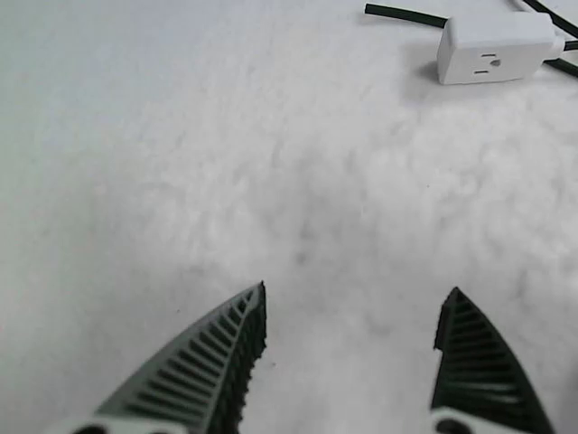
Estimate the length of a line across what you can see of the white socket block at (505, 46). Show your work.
True size ≈ 5.4 cm
Edges: (437, 52), (564, 42)
Size in pixels = √((564 − 437)² + (52 − 42)²) = 127 px
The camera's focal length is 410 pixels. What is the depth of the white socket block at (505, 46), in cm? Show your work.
Depth = focal length × true size / size in pixels = 410 × 5.4 / 127 = 17.4 cm
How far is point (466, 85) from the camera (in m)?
0.184
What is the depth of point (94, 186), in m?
0.186
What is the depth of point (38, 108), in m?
0.204
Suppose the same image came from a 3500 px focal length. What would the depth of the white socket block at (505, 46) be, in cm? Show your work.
Depth = focal length × true size / size in pixels = 3500 × 5.4 / 127 = 148.8 cm
